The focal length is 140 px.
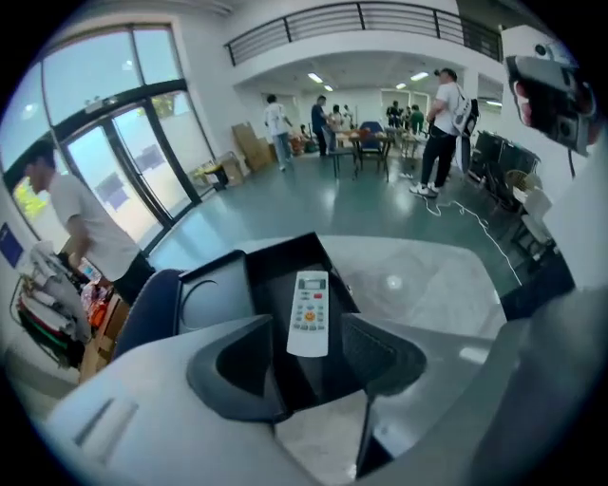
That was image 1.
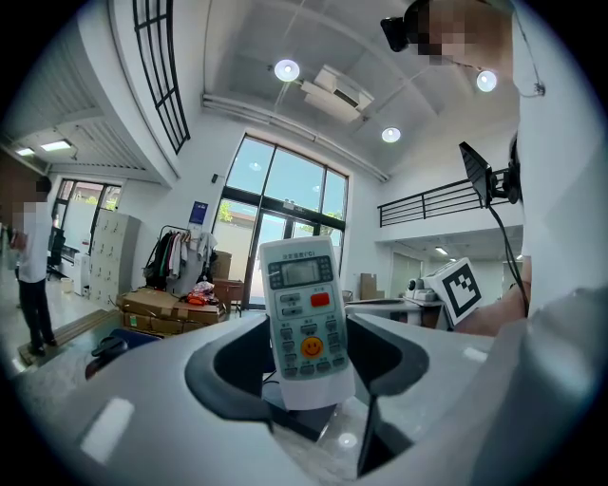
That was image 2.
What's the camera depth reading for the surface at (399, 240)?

3.83 metres.

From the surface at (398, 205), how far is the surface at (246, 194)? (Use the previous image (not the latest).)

2.33 metres.

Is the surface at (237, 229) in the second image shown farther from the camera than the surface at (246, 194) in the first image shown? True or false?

True.

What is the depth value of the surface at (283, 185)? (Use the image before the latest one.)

2.31 metres.

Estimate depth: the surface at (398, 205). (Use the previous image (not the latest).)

1.41 metres.

